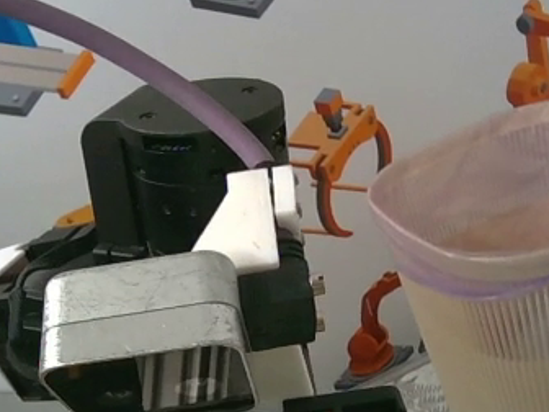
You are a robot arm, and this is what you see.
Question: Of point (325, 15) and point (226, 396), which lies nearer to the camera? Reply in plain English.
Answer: I'd say point (226, 396).

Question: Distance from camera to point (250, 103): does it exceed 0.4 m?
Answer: no

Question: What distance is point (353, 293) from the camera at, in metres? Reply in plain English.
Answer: 0.847 m or so.

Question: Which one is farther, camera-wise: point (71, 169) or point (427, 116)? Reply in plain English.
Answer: Probably point (427, 116).

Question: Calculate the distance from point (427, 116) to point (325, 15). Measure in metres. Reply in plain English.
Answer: Best guess: 0.180 m.

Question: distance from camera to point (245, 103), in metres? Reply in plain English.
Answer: Looks like 0.219 m.

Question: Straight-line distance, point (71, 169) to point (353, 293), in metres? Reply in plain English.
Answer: roughly 0.391 m

